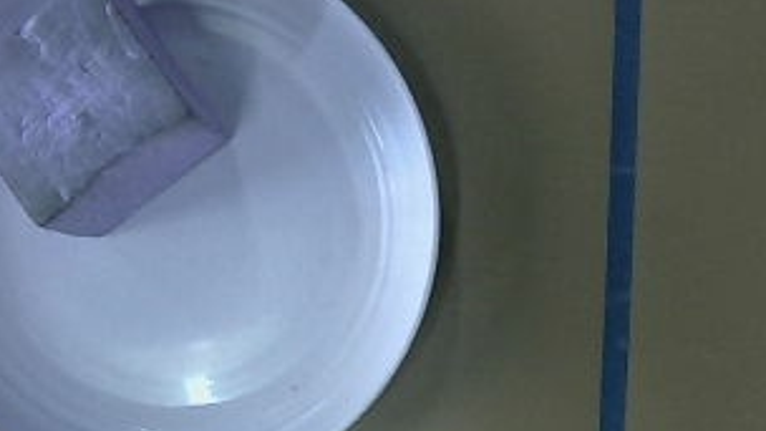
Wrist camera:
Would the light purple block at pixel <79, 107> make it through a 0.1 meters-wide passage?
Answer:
yes
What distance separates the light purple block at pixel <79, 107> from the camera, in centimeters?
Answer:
roughly 39.1 centimeters
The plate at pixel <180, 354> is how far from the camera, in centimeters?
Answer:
roughly 43.6 centimeters
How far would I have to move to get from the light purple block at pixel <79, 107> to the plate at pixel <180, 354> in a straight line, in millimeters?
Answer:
roughly 96 millimeters
